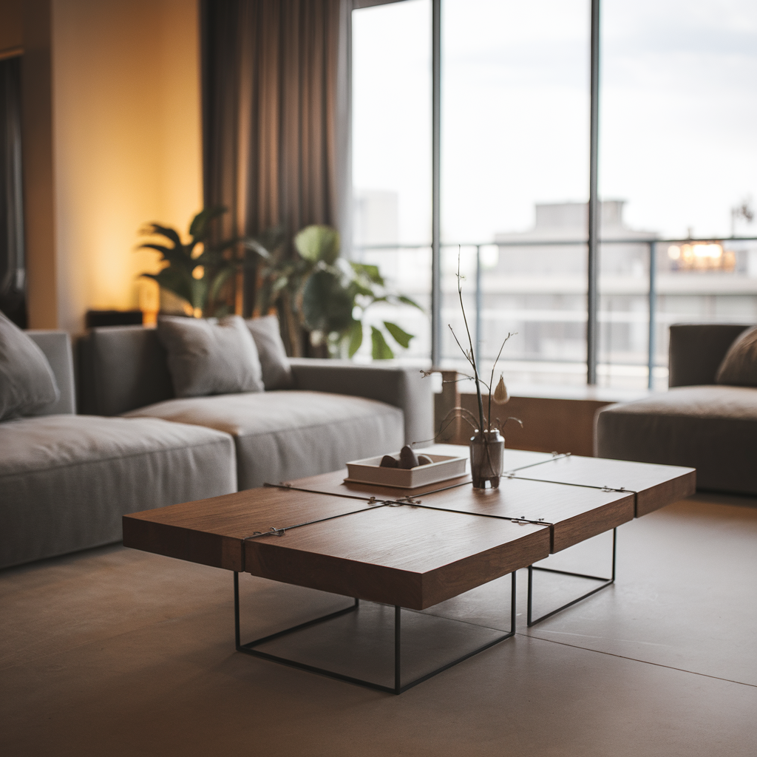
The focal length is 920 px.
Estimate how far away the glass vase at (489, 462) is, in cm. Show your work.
Edges: (495, 429), (495, 488)
Physical size ≈ 15.1 cm
Size in pixels = 488 - 429 = 59 px
Distance from the camera = focal length * physical size / size in pixels = 920 * 15.1 / 59 = 235.5 cm
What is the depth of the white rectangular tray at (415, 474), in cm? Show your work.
Edges: (348, 473), (465, 470)
Physical size ≈ 30.7 cm
Size in pixels = sqrt((465 - 348)^2 + (473 - 470)^2) = 117 px
Distance from the camera = focal length * physical size / size in pixels = 920 * 30.7 / 117 = 241.4 cm
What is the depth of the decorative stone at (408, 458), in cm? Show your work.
Edges: (408, 444), (408, 469)
Physical size ≈ 6.5 cm
Size in pixels = 469 - 444 = 25 px
Distance from the camera = focal length * physical size / size in pixels = 920 * 6.5 / 25 = 239.2 cm
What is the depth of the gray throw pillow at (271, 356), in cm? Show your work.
Edges: (260, 316), (279, 389)
Physical size ≈ 33.9 cm
Size in pixels = sqrt((279 - 260)^2 + (389 - 316)^2) = 75 px
Distance from the camera = focal length * physical size / size in pixels = 920 * 33.9 / 75 = 415.8 cm
